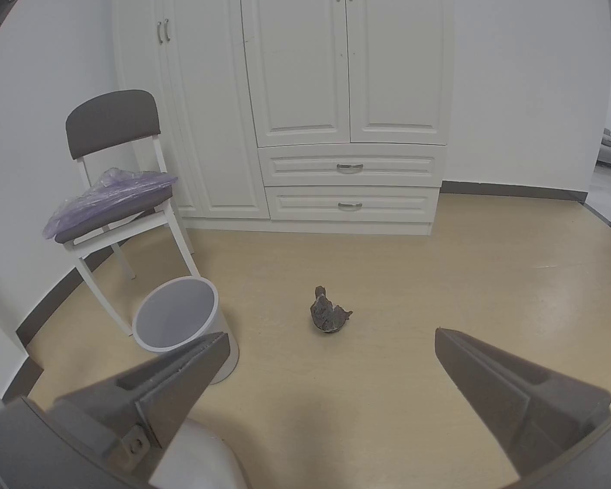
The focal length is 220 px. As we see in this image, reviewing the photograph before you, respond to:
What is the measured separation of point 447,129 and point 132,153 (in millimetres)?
1602

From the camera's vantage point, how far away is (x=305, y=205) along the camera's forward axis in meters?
1.042

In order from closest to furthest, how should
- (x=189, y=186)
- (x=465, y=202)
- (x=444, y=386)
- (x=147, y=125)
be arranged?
(x=444, y=386) < (x=147, y=125) < (x=189, y=186) < (x=465, y=202)

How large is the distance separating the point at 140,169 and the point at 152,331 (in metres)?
1.049

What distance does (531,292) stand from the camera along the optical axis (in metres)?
0.614

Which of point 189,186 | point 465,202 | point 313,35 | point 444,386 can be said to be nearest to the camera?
point 444,386

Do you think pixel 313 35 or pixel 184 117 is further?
pixel 184 117

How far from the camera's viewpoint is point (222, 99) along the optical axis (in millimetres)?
816

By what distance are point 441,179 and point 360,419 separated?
0.895 metres

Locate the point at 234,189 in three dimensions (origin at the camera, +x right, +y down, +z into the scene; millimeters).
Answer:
(-355, -263, 1072)

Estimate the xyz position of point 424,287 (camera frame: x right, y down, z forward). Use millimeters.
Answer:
(435, 166, 761)

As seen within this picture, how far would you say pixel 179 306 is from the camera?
601 mm

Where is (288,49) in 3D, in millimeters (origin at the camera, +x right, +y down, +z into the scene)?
(-82, -714, 653)

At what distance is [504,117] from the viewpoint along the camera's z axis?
968mm

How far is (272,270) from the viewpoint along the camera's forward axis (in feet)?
3.108

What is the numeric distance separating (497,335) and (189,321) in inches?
37.40

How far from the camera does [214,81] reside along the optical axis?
0.771 m

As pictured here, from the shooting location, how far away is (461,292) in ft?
2.316

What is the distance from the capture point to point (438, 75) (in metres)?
0.589

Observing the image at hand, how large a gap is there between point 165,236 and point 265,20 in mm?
1241

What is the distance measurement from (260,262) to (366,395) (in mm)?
674

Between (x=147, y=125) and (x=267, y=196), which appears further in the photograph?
(x=267, y=196)

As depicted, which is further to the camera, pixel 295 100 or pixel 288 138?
pixel 288 138
